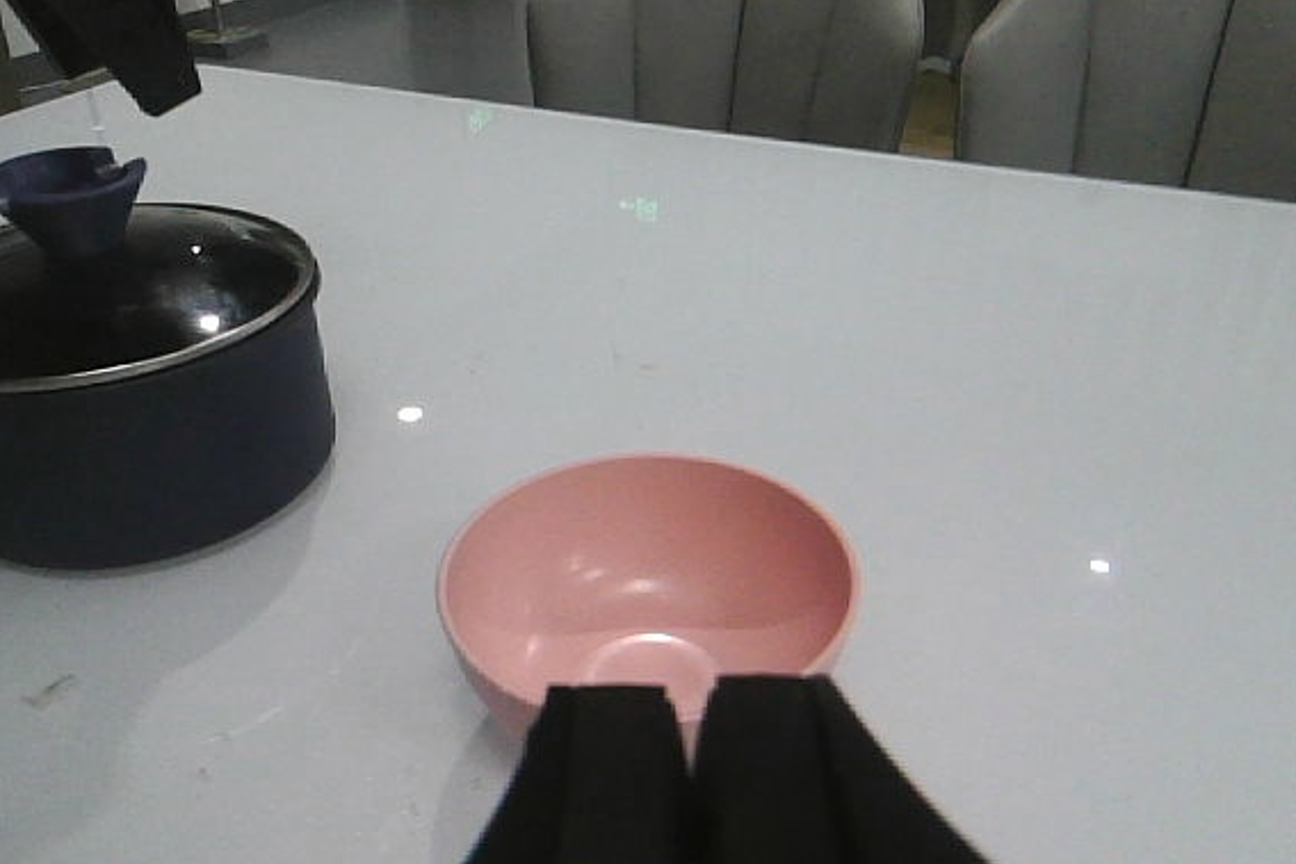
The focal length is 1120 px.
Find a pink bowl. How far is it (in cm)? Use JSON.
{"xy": [674, 571], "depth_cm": 42.3}
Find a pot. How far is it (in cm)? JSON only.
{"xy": [135, 395], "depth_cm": 40.8}
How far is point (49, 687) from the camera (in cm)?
39.9
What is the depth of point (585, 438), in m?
0.54
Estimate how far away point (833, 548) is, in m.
0.38
